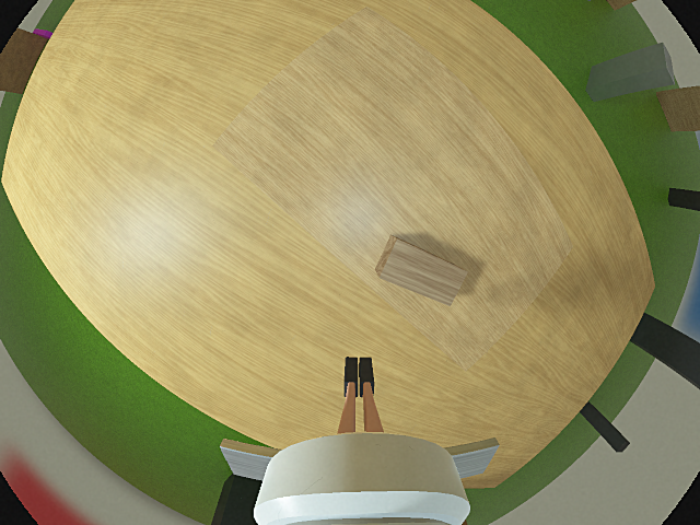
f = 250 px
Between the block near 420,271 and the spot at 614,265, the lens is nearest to the block near 420,271.
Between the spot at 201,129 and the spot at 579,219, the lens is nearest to the spot at 201,129.
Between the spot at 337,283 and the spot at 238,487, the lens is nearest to the spot at 337,283.
